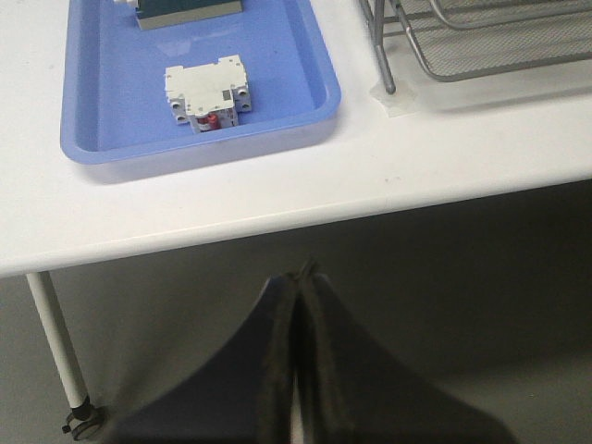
- depth check: the point at column 73, row 231 beyond the point at column 489, row 314?
- no
- Say the depth of the point at column 351, row 237.
- ~1183 mm
- How far are the point at column 240, row 167 and the point at column 184, row 260 from each other?
- ~828 mm
- Roughly how far is the point at column 73, row 231 from the point at column 489, row 314 in the actual scene?
- ~973 mm
